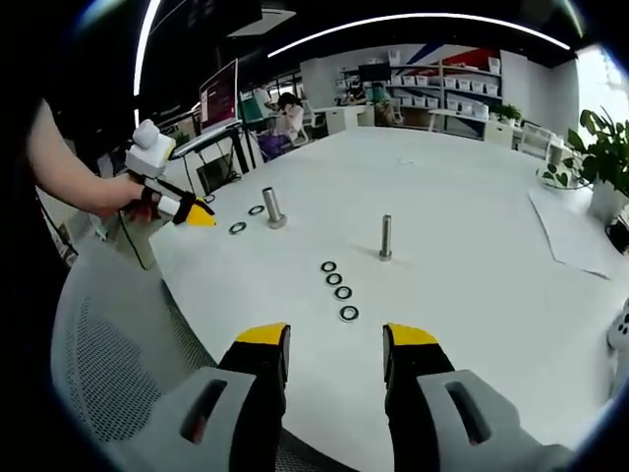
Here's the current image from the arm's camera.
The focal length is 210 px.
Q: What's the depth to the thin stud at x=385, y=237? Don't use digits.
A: nine inches
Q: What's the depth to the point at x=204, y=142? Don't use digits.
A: twenty-one inches
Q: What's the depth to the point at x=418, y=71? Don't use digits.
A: one hundred thirty-two inches
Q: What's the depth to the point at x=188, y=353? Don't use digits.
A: seven inches
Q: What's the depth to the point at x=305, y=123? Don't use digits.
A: one hundred thirty-one inches
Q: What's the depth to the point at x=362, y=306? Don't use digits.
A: eight inches
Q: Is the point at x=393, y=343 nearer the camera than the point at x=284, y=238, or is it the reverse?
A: the point at x=393, y=343
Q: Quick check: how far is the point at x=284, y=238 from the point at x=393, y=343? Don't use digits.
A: ten inches
